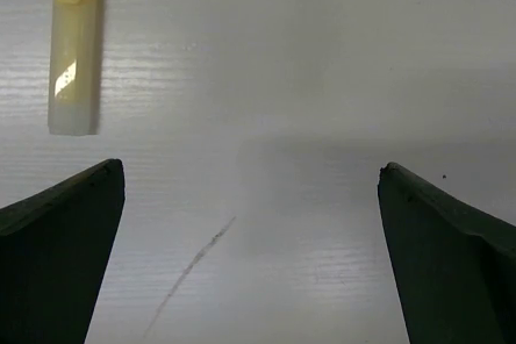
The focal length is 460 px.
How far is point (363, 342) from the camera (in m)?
0.273
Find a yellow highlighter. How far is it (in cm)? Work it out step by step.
Location: (74, 64)
Edges: (53, 30), (97, 31)
Size in pixels = √((97 - 53)² + (31 - 30)²) = 44 px
Real size ≈ 2.4 cm
Depth = focal length × real size / size in pixels = 460 × 2.4 / 44 = 25.1 cm
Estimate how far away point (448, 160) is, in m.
0.267
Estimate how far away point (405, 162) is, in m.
0.267
